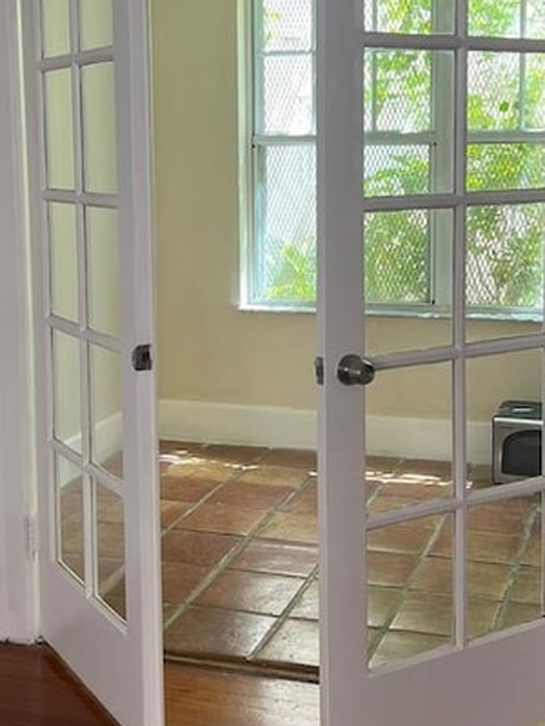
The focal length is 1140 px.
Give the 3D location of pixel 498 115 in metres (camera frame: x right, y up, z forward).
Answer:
(0.48, 0.53, 2.39)

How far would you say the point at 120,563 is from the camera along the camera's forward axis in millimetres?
2698

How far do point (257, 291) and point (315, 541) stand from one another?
1.57m

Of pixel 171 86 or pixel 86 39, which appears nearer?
pixel 86 39

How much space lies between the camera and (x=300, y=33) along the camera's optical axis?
489cm

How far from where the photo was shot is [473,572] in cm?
254

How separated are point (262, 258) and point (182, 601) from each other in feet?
6.76

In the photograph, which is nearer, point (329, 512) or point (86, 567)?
point (329, 512)

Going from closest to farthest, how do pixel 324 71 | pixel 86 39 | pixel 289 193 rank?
pixel 324 71 → pixel 86 39 → pixel 289 193

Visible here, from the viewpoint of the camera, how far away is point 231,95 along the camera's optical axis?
4956 mm

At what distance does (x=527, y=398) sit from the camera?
273 cm

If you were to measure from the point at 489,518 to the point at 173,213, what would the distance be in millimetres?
2992

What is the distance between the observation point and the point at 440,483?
8.09ft

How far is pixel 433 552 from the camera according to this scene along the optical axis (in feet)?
8.16

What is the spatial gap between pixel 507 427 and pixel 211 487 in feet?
6.22

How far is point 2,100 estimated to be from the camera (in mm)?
2909

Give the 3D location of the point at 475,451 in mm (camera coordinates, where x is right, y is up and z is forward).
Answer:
(450, -192, 2564)

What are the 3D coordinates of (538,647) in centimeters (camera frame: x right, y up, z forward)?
(60, -64, 265)

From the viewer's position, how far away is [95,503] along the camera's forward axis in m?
2.79

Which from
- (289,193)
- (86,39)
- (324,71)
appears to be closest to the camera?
(324,71)

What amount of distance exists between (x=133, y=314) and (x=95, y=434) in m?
0.43

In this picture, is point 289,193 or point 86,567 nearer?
point 86,567

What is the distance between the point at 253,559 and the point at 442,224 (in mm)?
1718
